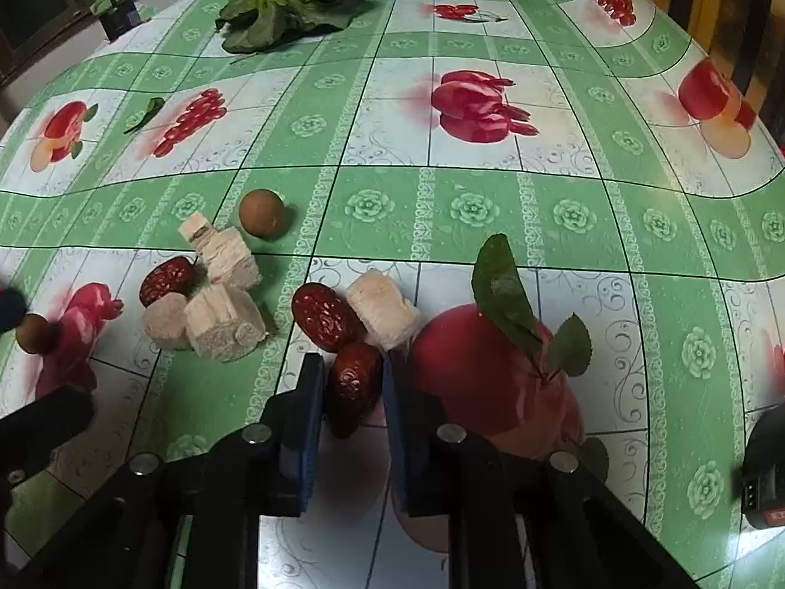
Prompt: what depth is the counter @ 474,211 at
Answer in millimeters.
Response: Along the camera's viewing axis, the counter @ 474,211 is 156 millimeters out.

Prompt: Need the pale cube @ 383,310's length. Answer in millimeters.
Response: The estimated length of the pale cube @ 383,310 is 29 millimeters.

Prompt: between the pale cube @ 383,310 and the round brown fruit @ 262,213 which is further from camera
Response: Between the pale cube @ 383,310 and the round brown fruit @ 262,213, the object deeper in the scene is the round brown fruit.

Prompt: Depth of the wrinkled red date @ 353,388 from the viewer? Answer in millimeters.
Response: Along the camera's viewing axis, the wrinkled red date @ 353,388 is 110 millimeters out.

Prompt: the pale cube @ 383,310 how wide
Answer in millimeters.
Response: The true width of the pale cube @ 383,310 is 17 millimeters.

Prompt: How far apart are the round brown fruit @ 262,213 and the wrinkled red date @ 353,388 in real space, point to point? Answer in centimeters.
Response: Measured in 3D, the distance from the round brown fruit @ 262,213 to the wrinkled red date @ 353,388 is 8.3 centimeters.

